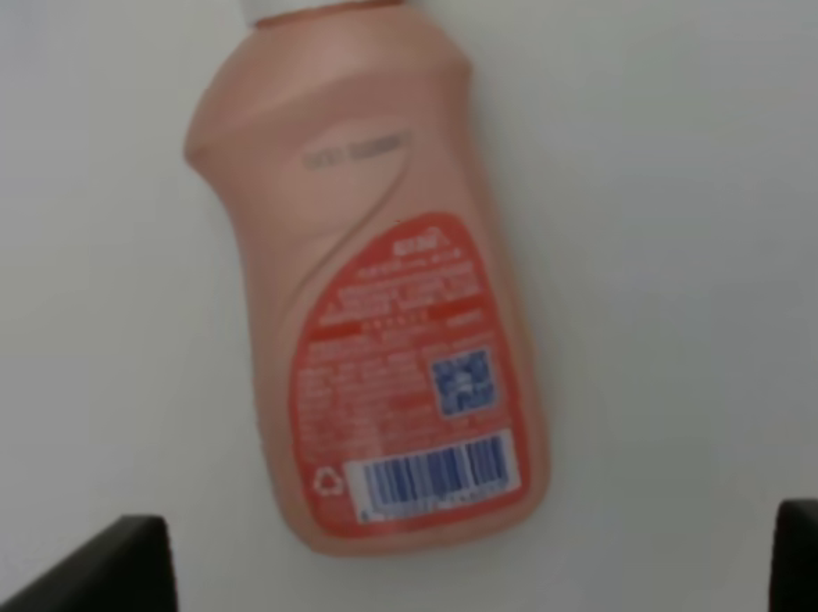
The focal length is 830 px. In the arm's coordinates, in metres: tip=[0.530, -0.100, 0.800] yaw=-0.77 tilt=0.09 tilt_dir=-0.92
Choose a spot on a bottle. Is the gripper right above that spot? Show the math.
Bottle: at (382, 319)
Spot straight below the gripper: (448, 429)
Offset right in the picture ≈ -0.011 m
Offset up in the picture ≈ 0.020 m
Picture right, in the arm's axes = (cos(yaw), sin(yaw)) = (cos(-0.77), sin(-0.77)) = (0.718, -0.696)
Picture up, in the arm's axes = (-sin(yaw), cos(yaw)) = (0.696, 0.718)
Move = offset right * picture right + offset up * picture up = -0.011 * (0.718, -0.696) + 0.020 * (0.696, 0.718) = (0.006, 0.022) m
New position = tip + move = (0.530, -0.100) + (0.006, 0.022) = (0.536, -0.078) m
Distance to move = sqrt(0.006^2 + 0.022^2) = 0.023 m
Lined up (within 0.02 m)? 0.023 >= 0.02, so no
